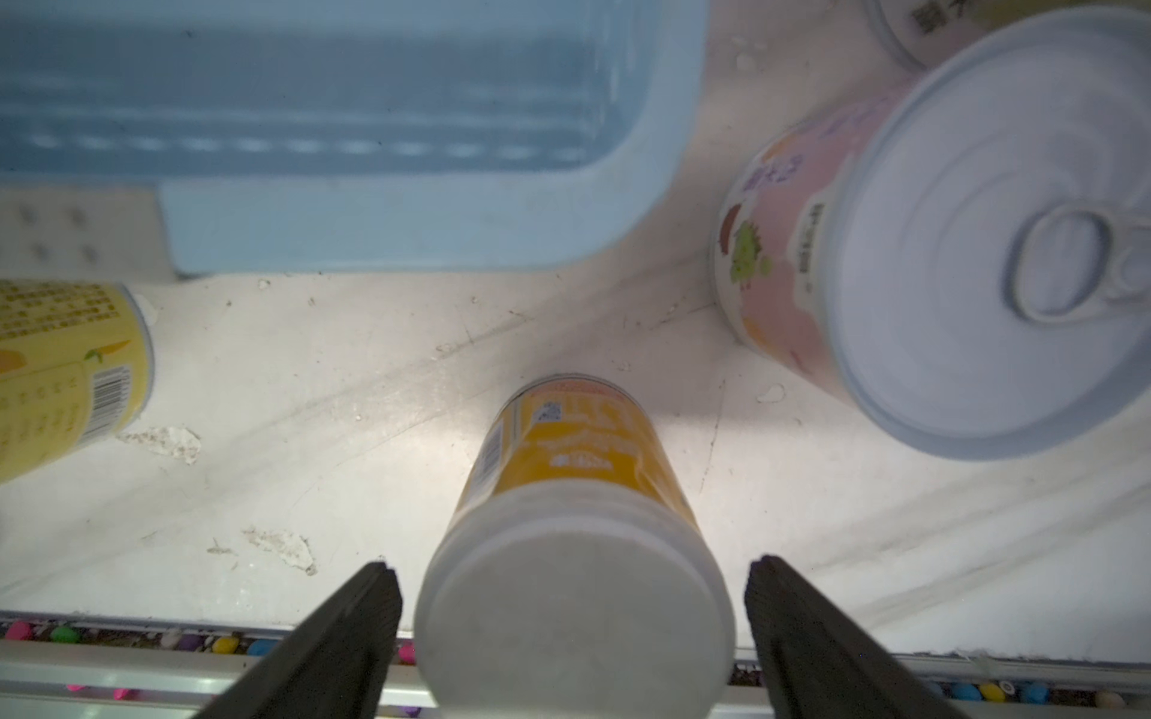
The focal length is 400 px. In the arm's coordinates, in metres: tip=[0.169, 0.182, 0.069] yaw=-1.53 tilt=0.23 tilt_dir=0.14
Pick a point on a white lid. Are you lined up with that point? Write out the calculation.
White lid: at (573, 607)
Spot straight below the gripper: (571, 581)
Gap right in the image ≈ 0.000 m
Gap up in the image ≈ 0.008 m, after correcting for the viewing angle (in raw pixels, the point is below the landing spot)
Image right, in the arm's axes = (cos(yaw), sin(yaw)) = (cos(-1.53), sin(-1.53)) = (0.041, -0.999)
Image up, in the arm's axes = (-sin(yaw), cos(yaw)) = (0.999, 0.041)
Move = gap right × image right + gap up × image up = 0.000 × (0.041, -0.999) + 0.008 × (0.999, 0.041) = (0.008, 0.000) m
New position = tip + move = (0.169, 0.182) + (0.008, 0.000) = (0.177, 0.182) m
Length of the move = √(0.008² + 0.000²) = 0.008 m
Lined up (within 0.02 m)? 0.008 < 0.02, so yes
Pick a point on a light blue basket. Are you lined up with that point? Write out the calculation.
Light blue basket: at (349, 81)
Spot straight below the gripper: (571, 581)
Gap right in the image ≈ -0.069 m
Gap up in the image ≈ 0.116 m
Image right, in the arm's axes = (cos(yaw), sin(yaw)) = (cos(-1.53), sin(-1.53)) = (0.041, -0.999)
Image up, in the arm's axes = (-sin(yaw), cos(yaw)) = (0.999, 0.041)
Move = gap right × image right + gap up × image up = -0.069 × (0.041, -0.999) + 0.116 × (0.999, 0.041) = (0.113, 0.074) m
New position = tip + move = (0.169, 0.182) + (0.113, 0.074) = (0.282, 0.256) m
Length of the move = √(0.113² + 0.074²) = 0.135 m
Lined up (within 0.02 m)? 0.135 ≥ 0.02, so no
